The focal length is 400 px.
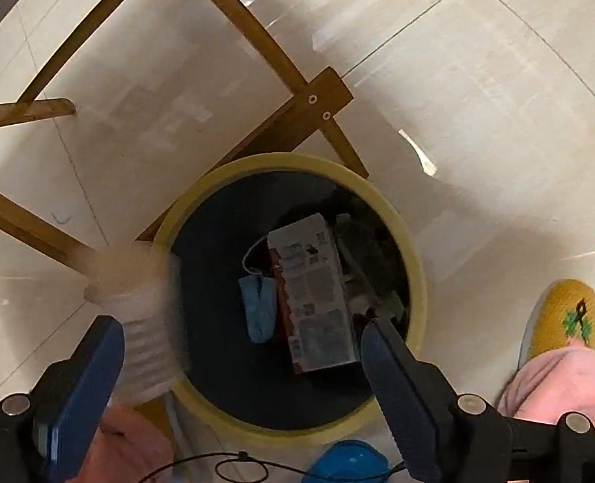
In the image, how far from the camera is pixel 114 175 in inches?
27.32

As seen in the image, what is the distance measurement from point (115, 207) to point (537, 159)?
69.5 cm

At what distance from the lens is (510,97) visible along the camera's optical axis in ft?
1.49

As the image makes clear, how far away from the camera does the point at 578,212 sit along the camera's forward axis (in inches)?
16.63

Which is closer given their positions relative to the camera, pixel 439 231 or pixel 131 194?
pixel 439 231

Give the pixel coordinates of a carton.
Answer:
[313, 299]

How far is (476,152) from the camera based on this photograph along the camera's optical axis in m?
0.47

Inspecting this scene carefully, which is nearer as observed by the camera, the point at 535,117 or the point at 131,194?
the point at 535,117

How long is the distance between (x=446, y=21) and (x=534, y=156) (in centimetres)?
22.3

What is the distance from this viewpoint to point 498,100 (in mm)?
461

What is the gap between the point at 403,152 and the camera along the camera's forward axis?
1.625 ft

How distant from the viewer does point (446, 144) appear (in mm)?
480

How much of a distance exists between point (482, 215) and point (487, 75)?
0.19 meters

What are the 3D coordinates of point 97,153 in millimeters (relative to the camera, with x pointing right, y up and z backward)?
(-390, 172, -708)

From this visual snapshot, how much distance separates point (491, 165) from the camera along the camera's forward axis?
0.46 m

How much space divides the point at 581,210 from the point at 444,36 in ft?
0.97

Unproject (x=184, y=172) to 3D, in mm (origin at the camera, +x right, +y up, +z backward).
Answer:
(-190, 117, -655)
